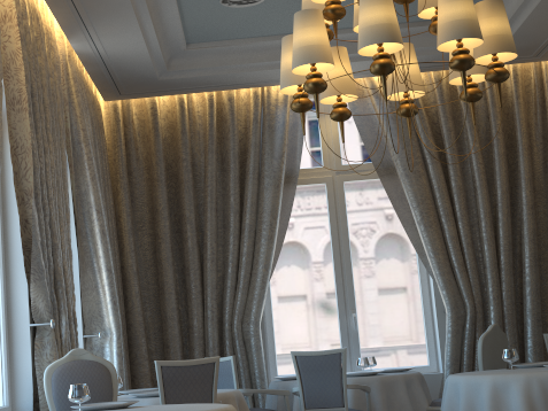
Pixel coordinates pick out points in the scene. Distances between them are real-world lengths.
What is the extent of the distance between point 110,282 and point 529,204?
181 inches

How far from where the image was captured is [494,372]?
26.8 feet

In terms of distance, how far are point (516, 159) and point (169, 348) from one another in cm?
436

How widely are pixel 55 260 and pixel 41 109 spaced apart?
1.18 m

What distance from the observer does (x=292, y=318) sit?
1797 centimetres

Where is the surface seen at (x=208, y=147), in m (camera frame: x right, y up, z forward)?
(-0.73, 0.65, 11.36)

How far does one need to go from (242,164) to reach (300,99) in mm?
5003

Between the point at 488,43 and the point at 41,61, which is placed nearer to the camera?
the point at 488,43

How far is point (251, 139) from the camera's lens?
11387mm

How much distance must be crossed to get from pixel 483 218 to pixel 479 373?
131 inches

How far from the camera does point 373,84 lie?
11564mm

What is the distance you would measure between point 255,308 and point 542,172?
351 cm

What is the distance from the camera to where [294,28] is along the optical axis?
6196 mm

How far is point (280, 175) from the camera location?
11.3 m

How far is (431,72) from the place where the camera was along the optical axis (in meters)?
11.6

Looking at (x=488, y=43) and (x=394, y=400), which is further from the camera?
(x=394, y=400)

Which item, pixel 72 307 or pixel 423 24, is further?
pixel 423 24

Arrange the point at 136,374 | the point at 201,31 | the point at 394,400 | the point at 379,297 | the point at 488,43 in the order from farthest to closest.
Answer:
the point at 379,297
the point at 136,374
the point at 201,31
the point at 394,400
the point at 488,43

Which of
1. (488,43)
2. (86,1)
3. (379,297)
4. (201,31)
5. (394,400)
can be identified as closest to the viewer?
(488,43)

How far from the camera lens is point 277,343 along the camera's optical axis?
705 inches

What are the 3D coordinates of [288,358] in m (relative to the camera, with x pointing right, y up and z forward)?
(0.25, -2.67, 17.86)

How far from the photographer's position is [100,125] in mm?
10824

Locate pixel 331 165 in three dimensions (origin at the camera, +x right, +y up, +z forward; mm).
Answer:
(648, 454, 11826)
